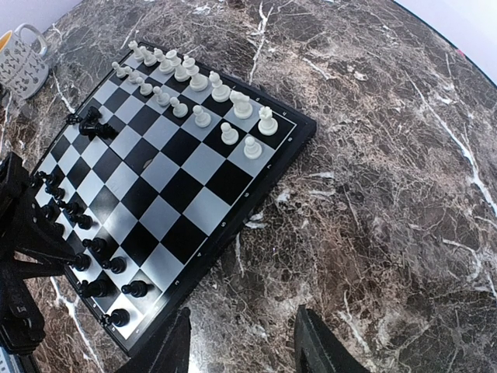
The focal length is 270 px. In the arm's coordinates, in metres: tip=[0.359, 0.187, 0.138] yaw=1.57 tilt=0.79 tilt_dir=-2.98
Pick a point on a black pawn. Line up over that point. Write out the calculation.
Black pawn: at (137, 289)
Going straight down, the gripper lands at: (267, 297)
Error right in the picture ≈ -0.110 m
Error up in the picture ≈ 0.003 m
Picture right, in the arm's axes = (cos(yaw), sin(yaw)) = (cos(1.57), sin(1.57)) = (0.001, 1.000)
Picture up, in the arm's axes = (-sin(yaw), cos(yaw)) = (-1.000, 0.001)
Move = error right * picture right + error up * picture up = -0.110 * (0.001, 1.000) + 0.003 * (-1.000, 0.001) = (-0.003, -0.110) m
New position = tip + move = (0.359, 0.187) + (-0.003, -0.110) = (0.356, 0.077) m
Length of the move = sqrt((-0.003)^2 + (-0.110)^2) = 0.110 m
Already lined up (within 0.02 m)? 0.110 >= 0.02, so no
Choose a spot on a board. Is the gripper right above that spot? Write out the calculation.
Board: at (168, 193)
Going straight down, the gripper lands at: (267, 297)
Error right in the picture ≈ -0.087 m
Error up in the picture ≈ 0.092 m
Picture right, in the arm's axes = (cos(yaw), sin(yaw)) = (cos(1.57), sin(1.57)) = (0.001, 1.000)
Picture up, in the arm's axes = (-sin(yaw), cos(yaw)) = (-1.000, 0.001)
Move = error right * picture right + error up * picture up = -0.087 * (0.001, 1.000) + 0.092 * (-1.000, 0.001) = (-0.092, -0.087) m
New position = tip + move = (0.359, 0.187) + (-0.092, -0.087) = (0.267, 0.100) m
Length of the move = sqrt((-0.092)^2 + (-0.087)^2) = 0.127 m
Lined up (within 0.02 m)? 0.127 >= 0.02, so no
